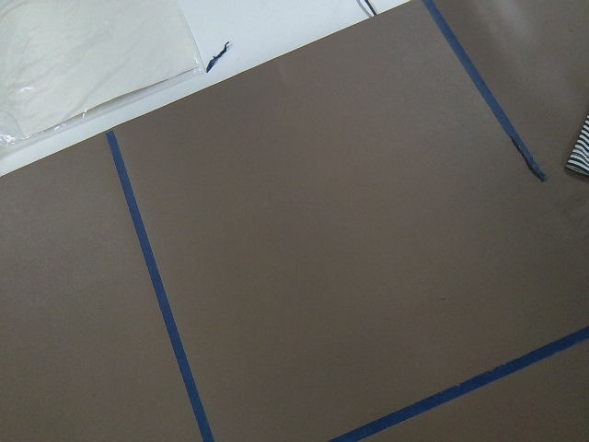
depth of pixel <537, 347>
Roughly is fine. 39 centimetres.
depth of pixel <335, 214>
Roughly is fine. 45 centimetres.
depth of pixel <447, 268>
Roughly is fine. 42 centimetres.
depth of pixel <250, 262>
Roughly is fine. 44 centimetres.
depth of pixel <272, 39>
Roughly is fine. 62 centimetres.
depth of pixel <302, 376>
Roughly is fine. 41 centimetres.
